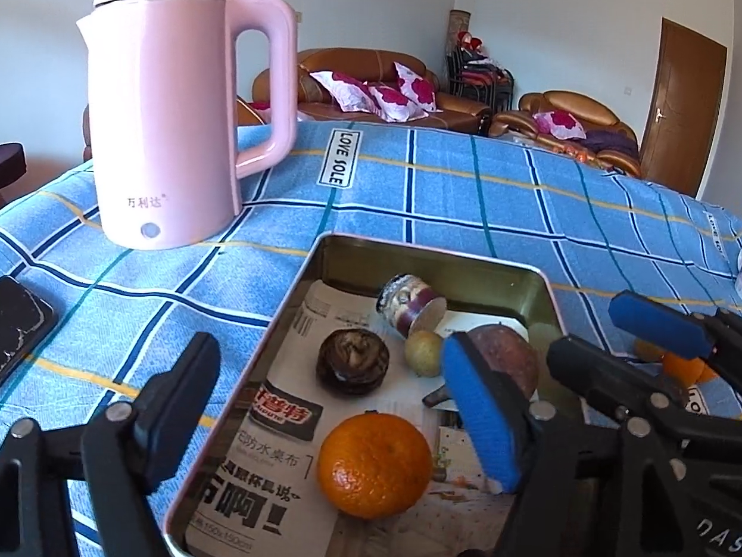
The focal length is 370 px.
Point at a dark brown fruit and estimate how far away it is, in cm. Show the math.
Pixel: (352, 360)
Edge pixels: (318, 356), (387, 367)
Apparent size = sqrt((387 - 318)^2 + (367 - 356)^2) = 70 px
True size ≈ 3.6 cm
Depth = focal length * true size / apparent size = 370 * 3.6 / 70 = 19.0 cm
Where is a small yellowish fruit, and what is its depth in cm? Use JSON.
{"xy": [424, 351], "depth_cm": 18.3}
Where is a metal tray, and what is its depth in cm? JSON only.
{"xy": [435, 252], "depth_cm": 22.3}
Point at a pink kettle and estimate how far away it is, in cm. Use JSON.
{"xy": [186, 114], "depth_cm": 25.4}
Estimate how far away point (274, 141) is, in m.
0.318
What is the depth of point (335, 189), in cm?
37.0
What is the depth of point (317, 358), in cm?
19.9
